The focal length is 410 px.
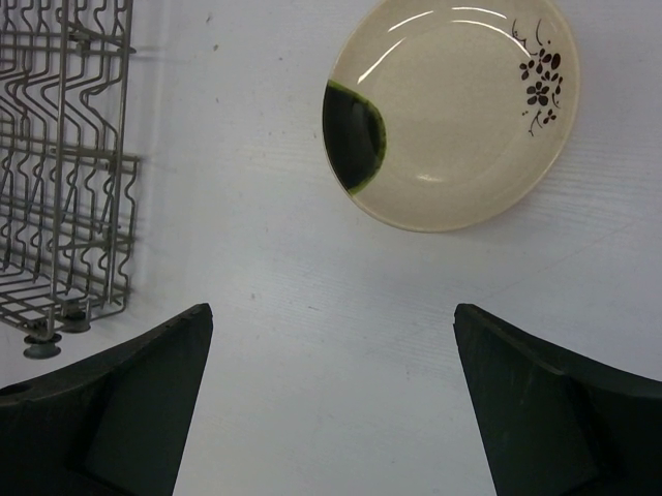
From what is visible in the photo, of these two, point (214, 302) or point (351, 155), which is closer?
point (351, 155)

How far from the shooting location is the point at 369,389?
34.1cm

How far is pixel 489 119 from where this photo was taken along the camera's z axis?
0.26 meters

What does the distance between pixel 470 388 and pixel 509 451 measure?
3.0 centimetres

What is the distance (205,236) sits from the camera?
0.39 metres

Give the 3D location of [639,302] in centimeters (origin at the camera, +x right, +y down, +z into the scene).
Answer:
(19.9, 3.4, 26.3)

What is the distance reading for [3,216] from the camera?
50.0cm

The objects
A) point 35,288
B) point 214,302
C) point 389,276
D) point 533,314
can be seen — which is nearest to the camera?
point 533,314

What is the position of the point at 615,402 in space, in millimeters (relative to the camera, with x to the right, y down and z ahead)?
(45, 24, 64)

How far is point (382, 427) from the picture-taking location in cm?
34.0

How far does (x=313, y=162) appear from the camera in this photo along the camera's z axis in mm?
342

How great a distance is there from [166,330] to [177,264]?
31.3 centimetres

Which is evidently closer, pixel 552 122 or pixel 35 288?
pixel 552 122

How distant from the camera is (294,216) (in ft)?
1.16

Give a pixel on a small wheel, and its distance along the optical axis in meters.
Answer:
[41, 342], 0.367 meters

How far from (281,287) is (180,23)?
0.27 m

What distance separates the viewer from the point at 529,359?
0.09 metres

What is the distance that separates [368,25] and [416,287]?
188mm
